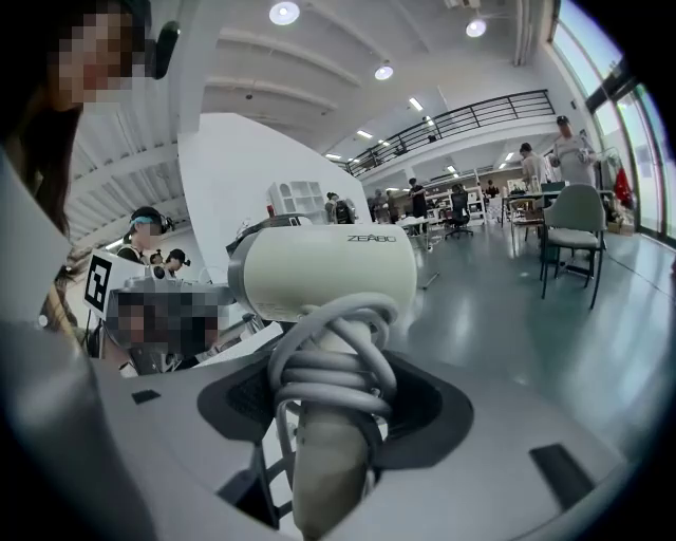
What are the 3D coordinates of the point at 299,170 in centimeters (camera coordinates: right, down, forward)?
(-66.6, -193.8, 268.3)

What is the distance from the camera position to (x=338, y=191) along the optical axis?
10.920 feet

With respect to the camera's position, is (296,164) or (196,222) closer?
(196,222)

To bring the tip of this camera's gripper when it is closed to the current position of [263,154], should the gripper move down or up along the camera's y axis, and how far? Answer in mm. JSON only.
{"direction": "up", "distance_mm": 2041}

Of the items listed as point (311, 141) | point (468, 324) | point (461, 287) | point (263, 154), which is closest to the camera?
point (468, 324)

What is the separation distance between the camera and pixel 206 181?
3.840ft

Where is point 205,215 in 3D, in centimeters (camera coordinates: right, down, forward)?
(-119.7, -53.7, 119.2)

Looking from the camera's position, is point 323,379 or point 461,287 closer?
point 323,379

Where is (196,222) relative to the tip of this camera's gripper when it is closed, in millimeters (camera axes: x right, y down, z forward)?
(-1243, -511, 1040)

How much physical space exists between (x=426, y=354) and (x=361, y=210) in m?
3.659

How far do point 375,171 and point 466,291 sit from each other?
17.148 ft

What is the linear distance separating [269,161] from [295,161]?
1.799 ft

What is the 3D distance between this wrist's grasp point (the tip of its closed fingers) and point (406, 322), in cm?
117.2

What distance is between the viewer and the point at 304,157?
9.155ft

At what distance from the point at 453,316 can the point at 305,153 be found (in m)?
3.634

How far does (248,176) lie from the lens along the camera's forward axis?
78.98 inches

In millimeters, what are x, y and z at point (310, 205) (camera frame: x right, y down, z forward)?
(-460, -1259, 2829)

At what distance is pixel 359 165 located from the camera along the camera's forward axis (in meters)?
5.393

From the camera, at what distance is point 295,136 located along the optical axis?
16.316ft

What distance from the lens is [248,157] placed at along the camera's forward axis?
6.570ft

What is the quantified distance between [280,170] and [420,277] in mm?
2764

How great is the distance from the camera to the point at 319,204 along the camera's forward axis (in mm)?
2965

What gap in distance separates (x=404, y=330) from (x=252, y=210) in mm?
2340

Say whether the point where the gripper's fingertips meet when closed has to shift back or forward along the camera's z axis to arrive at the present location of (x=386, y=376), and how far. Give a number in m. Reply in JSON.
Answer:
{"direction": "back", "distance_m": 0.026}

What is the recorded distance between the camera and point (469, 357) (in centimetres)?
63.3

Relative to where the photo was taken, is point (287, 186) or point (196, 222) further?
point (287, 186)

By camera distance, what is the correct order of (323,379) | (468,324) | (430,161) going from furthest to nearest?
(430,161) → (468,324) → (323,379)
